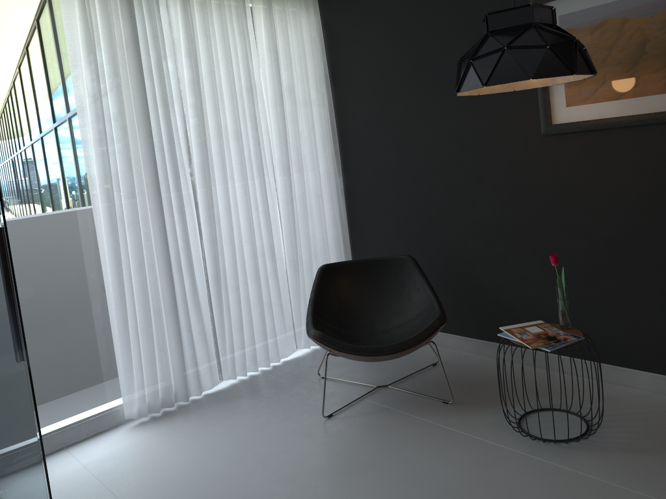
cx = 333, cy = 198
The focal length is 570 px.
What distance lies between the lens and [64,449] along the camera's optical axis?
9.88 ft

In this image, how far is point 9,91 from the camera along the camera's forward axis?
115 inches

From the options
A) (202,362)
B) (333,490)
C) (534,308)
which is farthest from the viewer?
(202,362)

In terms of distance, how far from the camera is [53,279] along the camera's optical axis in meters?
3.05

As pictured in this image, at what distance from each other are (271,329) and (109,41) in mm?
2041

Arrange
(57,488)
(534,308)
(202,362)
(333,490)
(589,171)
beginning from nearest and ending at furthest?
(333,490), (57,488), (589,171), (534,308), (202,362)

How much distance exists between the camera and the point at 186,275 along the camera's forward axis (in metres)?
3.45

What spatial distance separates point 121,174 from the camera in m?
3.22

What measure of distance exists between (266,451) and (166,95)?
200cm

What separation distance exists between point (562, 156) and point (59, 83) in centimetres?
271

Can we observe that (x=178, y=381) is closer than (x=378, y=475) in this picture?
No

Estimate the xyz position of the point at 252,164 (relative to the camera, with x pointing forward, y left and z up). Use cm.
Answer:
(375, 52, 22)

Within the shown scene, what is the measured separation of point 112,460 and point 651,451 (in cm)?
246

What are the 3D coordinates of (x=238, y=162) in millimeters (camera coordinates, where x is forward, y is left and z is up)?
(3695, 609, 229)

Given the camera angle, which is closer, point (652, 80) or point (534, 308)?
point (652, 80)

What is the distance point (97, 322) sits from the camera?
321 cm

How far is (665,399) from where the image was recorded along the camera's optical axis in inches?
109

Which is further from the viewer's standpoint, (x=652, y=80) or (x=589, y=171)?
(x=589, y=171)

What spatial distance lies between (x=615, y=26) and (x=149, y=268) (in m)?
2.75

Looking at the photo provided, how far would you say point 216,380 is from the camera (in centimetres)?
357

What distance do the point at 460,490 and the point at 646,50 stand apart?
2.11 meters

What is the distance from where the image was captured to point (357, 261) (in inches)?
142

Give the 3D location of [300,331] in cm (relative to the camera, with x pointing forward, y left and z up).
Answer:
(400, 23, -93)
